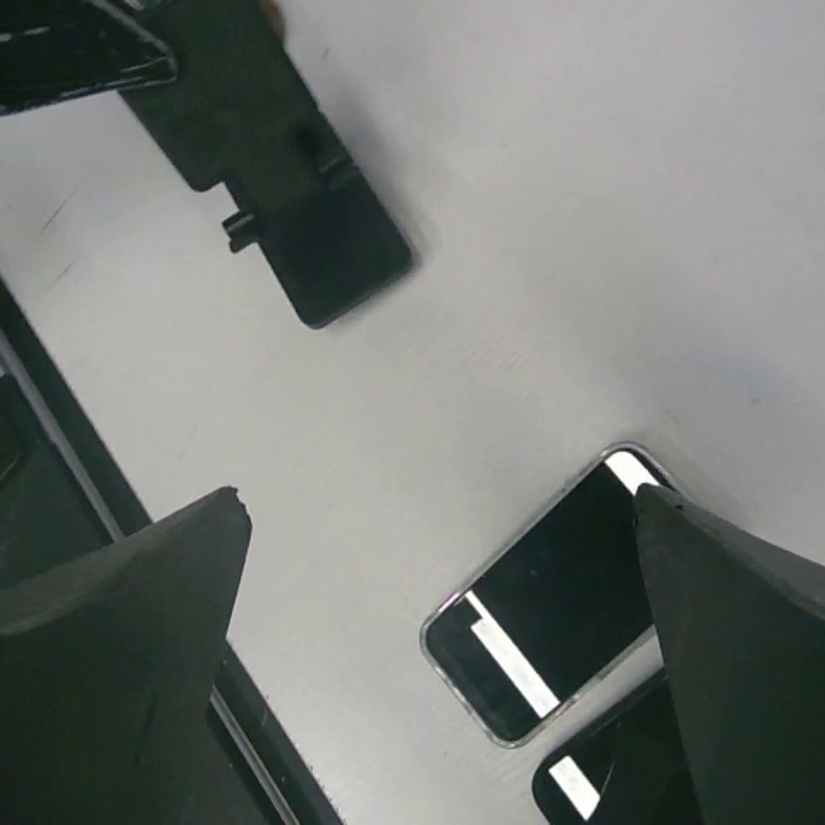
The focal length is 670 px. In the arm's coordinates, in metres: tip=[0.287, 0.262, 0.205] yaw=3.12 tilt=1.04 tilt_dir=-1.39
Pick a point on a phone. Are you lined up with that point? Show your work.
Phone: pixel (557, 609)
Spot straight below the gripper: (567, 504)
Gap right in the picture ≈ -0.006 m
Gap up in the picture ≈ -0.050 m
Picture right, in the arm's axes = (cos(yaw), sin(yaw)) = (cos(3.12), sin(3.12)) = (-1.000, 0.022)
Picture up, in the arm's axes = (-sin(yaw), cos(yaw)) = (-0.022, -1.000)
Move = gap right × picture right + gap up × picture up = -0.006 × (-1.000, 0.022) + (-0.050) × (-0.022, -1.000) = (0.007, 0.050) m
Goal = tip + move = (0.287, 0.262) + (0.007, 0.050) = (0.294, 0.312) m
Length of the move = √(0.007² + 0.050²) = 0.050 m
Lined up (within 0.02 m)? 0.050 ≥ 0.02, so no
